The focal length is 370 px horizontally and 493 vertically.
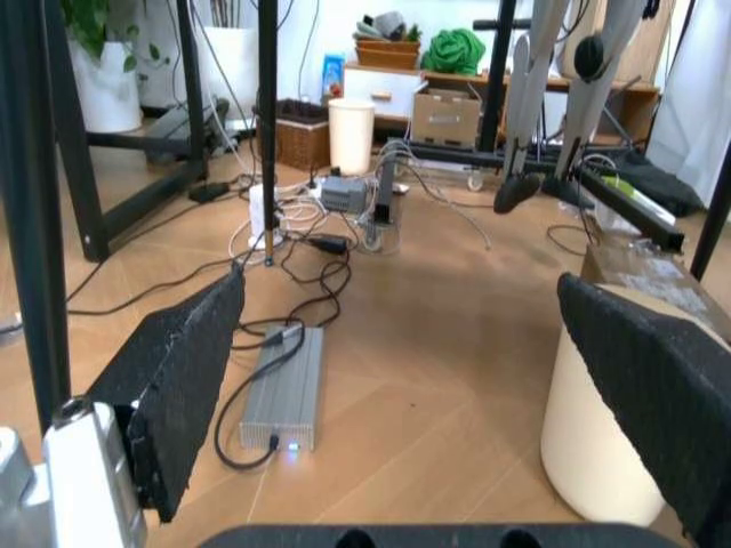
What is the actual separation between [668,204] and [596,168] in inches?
13.44

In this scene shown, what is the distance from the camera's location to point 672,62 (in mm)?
1993

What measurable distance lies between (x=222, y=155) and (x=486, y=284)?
63.82 inches

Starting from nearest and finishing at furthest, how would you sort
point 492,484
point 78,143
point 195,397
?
point 195,397 → point 492,484 → point 78,143

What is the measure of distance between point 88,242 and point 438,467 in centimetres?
113.2

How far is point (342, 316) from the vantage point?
102.4cm

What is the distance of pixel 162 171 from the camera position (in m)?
1.867

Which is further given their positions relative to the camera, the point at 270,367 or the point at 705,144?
the point at 705,144

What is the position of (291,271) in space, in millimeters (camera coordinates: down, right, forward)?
(-16, -229, 1193)

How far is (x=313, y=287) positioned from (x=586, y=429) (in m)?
0.766

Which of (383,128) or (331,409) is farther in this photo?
(383,128)

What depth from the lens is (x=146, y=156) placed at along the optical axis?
2027 millimetres

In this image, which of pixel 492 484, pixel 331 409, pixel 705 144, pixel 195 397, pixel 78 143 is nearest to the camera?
pixel 195 397

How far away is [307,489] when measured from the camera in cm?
64.4

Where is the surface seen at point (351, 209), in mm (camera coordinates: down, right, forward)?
(-217, -50, 1577)

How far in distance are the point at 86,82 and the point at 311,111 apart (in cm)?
139.5

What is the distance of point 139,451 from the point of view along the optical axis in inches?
2.88

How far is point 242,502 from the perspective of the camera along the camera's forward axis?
2.027 feet

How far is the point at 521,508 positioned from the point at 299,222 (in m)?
1.103

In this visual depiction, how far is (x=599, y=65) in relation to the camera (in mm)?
1078

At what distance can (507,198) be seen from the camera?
1171 millimetres

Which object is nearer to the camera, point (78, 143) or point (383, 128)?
point (78, 143)

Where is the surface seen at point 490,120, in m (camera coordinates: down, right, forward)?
(-0.590, 0.638, 1.845)
